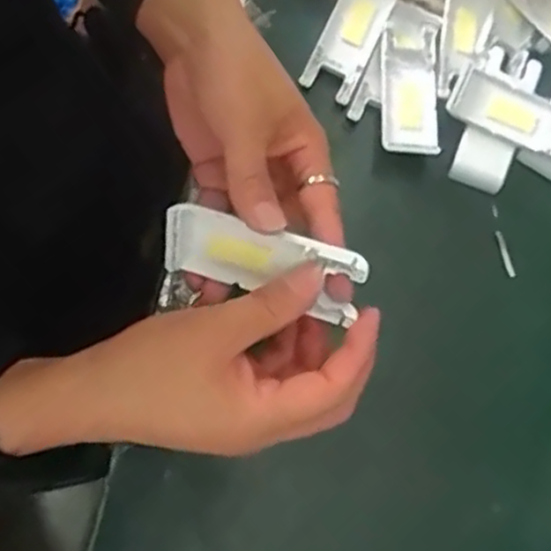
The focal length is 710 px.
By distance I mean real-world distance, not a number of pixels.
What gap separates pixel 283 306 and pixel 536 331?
9.15 inches

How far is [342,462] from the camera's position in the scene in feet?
1.602

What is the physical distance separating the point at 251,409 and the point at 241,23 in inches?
7.87

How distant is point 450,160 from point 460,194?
26 mm

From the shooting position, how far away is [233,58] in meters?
0.361

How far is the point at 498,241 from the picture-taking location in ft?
1.651

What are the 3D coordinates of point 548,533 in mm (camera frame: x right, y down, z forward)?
(180, 170, 458)

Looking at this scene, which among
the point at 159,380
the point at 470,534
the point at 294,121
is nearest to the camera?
the point at 159,380

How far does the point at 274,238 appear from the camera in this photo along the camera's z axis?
352mm

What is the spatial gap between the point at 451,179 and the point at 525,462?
0.206 m

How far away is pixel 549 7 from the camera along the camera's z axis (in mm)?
531

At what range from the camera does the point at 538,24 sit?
52.9cm

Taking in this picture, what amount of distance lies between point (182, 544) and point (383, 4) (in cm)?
40.0

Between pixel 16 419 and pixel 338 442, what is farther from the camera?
pixel 338 442

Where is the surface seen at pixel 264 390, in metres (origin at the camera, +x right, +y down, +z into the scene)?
(-0.005, 0.053, 0.324)

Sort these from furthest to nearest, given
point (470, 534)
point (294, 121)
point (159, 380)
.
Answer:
point (470, 534) → point (294, 121) → point (159, 380)

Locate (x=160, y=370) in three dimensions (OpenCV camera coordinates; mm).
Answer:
(-53, 44, 331)

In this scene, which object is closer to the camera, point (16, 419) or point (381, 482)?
point (16, 419)

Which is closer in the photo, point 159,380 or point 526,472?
point 159,380

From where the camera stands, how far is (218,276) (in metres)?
0.371

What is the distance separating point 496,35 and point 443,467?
321 millimetres

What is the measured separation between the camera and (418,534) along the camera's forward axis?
46.5cm

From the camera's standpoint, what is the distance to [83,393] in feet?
1.104
